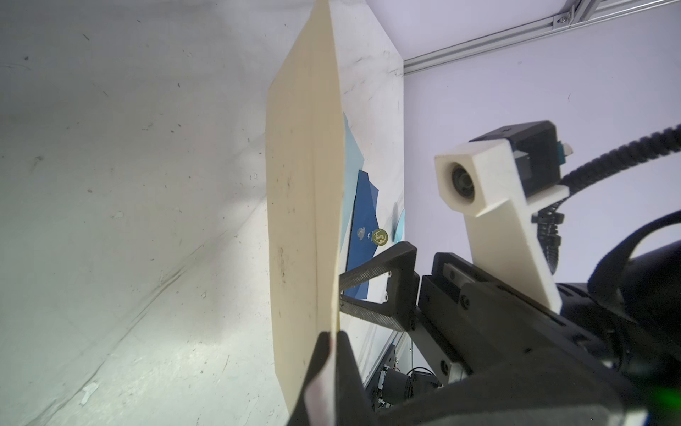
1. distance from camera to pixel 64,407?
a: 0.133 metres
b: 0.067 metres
a
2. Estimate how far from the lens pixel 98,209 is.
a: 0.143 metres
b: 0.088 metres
a
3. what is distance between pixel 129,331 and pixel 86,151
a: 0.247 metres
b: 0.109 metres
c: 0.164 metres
b
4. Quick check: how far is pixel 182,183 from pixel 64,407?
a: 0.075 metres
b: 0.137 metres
b
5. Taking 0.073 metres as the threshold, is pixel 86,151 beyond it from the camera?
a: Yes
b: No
a
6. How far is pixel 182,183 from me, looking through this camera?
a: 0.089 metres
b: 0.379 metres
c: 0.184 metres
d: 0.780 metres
c
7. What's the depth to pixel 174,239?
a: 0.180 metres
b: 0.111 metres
a
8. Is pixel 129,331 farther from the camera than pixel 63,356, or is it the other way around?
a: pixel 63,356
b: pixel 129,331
b
